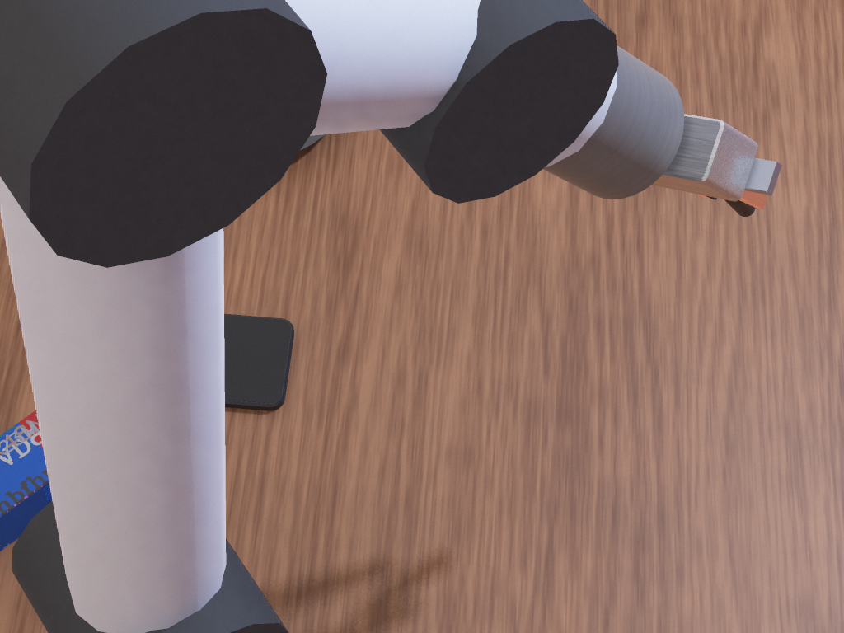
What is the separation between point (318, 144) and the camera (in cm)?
120.5

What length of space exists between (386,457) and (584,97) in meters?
0.435

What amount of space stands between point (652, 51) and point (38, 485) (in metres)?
0.575

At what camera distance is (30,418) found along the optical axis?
103.0cm

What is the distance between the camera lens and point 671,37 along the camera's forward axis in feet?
4.179

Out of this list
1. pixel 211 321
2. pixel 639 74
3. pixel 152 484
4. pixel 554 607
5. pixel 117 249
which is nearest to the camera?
pixel 117 249

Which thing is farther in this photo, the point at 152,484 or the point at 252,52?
the point at 152,484

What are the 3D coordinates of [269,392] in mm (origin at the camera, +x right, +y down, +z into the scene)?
(-100, 50, 1079)

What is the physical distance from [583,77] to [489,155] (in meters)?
0.049

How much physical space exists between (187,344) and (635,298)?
607 millimetres

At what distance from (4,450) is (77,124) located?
62.1cm

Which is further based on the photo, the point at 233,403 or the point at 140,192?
the point at 233,403

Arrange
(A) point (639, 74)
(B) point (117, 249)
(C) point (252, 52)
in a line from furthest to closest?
(A) point (639, 74), (B) point (117, 249), (C) point (252, 52)

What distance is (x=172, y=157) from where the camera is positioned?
1.535ft

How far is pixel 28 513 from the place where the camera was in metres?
1.013

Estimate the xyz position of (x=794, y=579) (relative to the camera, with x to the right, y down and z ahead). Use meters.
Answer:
(0.232, 0.164, 1.026)

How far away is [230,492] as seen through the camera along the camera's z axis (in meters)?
1.048

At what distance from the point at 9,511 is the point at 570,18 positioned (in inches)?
20.85

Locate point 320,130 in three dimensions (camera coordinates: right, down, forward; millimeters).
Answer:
(-36, -66, 580)

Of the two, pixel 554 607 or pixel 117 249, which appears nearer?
pixel 117 249

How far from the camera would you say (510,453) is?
1.069 metres

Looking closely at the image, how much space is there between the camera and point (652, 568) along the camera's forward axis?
1.028 m

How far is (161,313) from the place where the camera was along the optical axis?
1.814 feet
